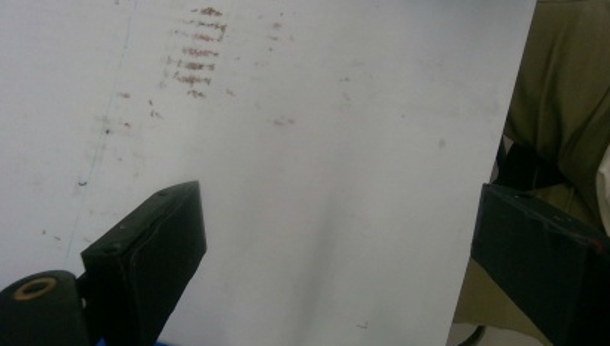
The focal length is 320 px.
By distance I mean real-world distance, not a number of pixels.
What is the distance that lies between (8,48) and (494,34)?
0.39 m

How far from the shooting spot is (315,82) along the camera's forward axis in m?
0.25

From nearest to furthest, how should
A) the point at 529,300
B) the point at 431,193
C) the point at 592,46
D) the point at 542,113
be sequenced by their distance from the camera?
the point at 529,300
the point at 431,193
the point at 592,46
the point at 542,113

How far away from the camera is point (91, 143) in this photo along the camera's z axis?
0.26m

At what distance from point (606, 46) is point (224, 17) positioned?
38.3 centimetres

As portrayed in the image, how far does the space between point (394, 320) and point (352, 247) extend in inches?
2.43

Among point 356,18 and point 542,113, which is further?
point 542,113

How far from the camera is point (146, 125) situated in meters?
0.26

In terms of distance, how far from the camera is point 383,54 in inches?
9.61

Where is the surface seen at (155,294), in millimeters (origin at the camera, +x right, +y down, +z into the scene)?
(-32, 26, 68)

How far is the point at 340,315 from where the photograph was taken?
0.24 metres

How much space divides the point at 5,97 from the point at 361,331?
341 millimetres

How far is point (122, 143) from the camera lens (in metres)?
0.26

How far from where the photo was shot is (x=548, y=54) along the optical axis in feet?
1.16

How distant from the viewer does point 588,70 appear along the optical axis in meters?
0.34

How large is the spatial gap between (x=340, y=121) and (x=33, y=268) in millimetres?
273

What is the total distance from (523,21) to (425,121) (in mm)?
103

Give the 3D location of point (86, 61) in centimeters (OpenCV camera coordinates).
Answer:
(-17.7, -9.0, 26.0)

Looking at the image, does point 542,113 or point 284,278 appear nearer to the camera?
point 284,278

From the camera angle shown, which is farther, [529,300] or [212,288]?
[212,288]

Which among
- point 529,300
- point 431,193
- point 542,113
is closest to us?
point 529,300

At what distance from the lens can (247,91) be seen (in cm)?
25.0

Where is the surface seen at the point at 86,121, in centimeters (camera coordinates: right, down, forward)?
(-17.6, -4.2, 25.9)
